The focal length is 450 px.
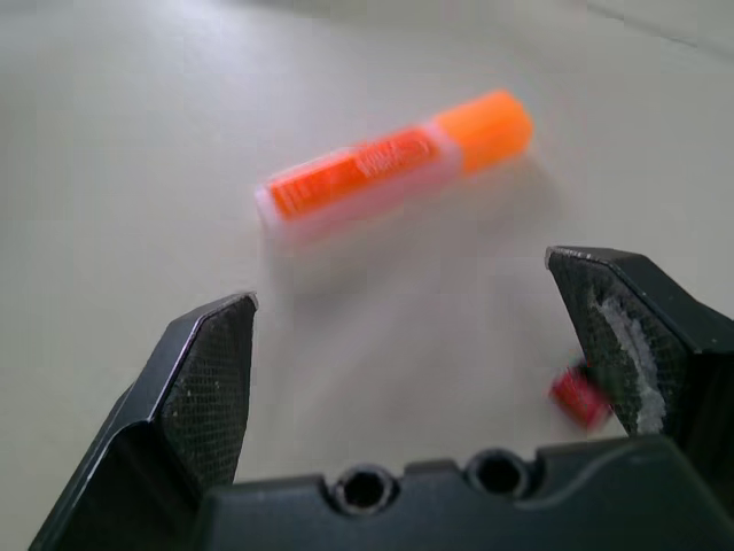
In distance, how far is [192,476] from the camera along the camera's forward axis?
66mm

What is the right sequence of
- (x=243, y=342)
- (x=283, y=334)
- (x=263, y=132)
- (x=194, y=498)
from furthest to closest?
(x=263, y=132), (x=283, y=334), (x=243, y=342), (x=194, y=498)

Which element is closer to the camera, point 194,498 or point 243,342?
point 194,498

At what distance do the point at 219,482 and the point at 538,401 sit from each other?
9.1 centimetres

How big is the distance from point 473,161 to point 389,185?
0.112ft

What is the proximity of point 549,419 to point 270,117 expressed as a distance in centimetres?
15.5

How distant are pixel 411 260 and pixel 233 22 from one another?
16.7 centimetres

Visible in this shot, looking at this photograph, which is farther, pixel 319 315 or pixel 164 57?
pixel 164 57

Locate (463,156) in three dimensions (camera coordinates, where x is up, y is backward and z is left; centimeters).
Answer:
(4.3, -16.6, -3.7)

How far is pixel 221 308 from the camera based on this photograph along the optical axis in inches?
3.43

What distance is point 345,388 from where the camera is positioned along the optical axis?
0.420 feet

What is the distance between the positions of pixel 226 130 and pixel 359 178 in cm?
6.7

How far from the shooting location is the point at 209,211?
16.2 cm

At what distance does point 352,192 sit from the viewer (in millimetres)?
156

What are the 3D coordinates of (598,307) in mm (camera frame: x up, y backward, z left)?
(-6, -82, -43)

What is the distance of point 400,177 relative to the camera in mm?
160

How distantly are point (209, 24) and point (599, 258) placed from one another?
0.23 metres

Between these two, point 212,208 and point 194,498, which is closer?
point 194,498

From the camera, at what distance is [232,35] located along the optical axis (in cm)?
22.4

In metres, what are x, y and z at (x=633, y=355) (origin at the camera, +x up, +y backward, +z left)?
(-0.013, -0.071, -0.043)

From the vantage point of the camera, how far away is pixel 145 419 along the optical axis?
0.06 m

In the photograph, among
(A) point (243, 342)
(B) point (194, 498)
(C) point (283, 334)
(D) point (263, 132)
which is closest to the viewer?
(B) point (194, 498)

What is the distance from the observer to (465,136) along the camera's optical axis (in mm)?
166
